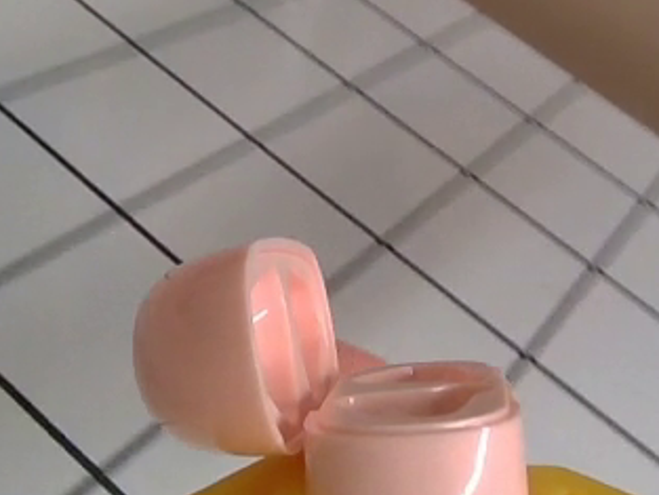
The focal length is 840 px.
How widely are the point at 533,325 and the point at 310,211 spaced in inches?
5.51

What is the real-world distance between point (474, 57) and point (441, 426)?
60.2 centimetres

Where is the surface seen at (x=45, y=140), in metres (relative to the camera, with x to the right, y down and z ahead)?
(-0.147, -0.056, 0.447)

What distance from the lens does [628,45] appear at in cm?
69.8

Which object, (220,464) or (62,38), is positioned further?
(62,38)

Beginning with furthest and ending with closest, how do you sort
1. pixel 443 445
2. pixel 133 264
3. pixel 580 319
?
pixel 580 319 > pixel 133 264 > pixel 443 445

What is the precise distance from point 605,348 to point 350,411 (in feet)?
1.379

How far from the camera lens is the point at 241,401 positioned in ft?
0.243

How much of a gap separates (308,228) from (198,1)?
0.211 m

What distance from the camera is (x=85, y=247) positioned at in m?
0.409

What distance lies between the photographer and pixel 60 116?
1.516ft

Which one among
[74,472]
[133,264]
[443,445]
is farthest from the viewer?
[133,264]

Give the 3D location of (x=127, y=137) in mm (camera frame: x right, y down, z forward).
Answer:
(-110, -60, 466)

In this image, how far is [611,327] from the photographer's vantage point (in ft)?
1.566

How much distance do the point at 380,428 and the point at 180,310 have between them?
21 millimetres

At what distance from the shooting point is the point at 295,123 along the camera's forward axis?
0.518 m

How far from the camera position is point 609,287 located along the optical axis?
1.645 feet

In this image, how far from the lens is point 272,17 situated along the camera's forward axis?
0.588m

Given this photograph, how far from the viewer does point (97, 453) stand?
34.3 cm

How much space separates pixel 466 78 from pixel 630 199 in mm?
150

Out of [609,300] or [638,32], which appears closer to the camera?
[609,300]

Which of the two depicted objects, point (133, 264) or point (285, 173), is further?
point (285, 173)

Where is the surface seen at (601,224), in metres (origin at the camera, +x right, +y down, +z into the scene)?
(0.182, -0.015, 0.543)
